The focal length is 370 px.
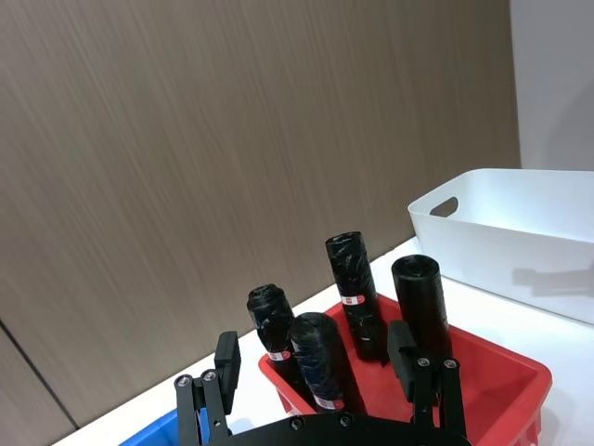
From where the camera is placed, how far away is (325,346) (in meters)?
0.294

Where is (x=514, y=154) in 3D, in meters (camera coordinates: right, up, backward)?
(0.497, 0.146, -0.835)

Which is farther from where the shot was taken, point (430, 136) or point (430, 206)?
point (430, 136)

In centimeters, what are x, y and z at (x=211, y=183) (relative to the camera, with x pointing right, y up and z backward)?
(-12.9, 5.1, -53.9)

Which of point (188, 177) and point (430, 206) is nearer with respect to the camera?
point (188, 177)

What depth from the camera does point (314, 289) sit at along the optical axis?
65.7cm

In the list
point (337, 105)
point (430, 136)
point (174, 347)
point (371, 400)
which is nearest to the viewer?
point (371, 400)

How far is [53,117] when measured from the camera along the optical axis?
439 mm

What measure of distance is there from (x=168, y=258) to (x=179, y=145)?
0.163 metres

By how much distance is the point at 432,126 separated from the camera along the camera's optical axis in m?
0.710

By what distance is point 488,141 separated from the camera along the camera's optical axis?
2.585 feet

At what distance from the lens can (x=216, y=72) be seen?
514mm

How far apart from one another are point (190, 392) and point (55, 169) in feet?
1.345

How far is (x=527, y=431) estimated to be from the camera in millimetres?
300

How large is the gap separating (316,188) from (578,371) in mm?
413

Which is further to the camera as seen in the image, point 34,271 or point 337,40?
point 337,40

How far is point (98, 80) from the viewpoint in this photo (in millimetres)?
453

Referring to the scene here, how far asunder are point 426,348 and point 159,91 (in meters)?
0.449

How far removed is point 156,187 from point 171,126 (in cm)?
8.6

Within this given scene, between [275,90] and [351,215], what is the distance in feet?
0.830

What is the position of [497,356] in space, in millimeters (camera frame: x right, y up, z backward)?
(188, -130, -342)

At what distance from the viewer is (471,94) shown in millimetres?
740

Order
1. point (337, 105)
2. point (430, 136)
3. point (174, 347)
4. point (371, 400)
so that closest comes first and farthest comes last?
1. point (371, 400)
2. point (174, 347)
3. point (337, 105)
4. point (430, 136)
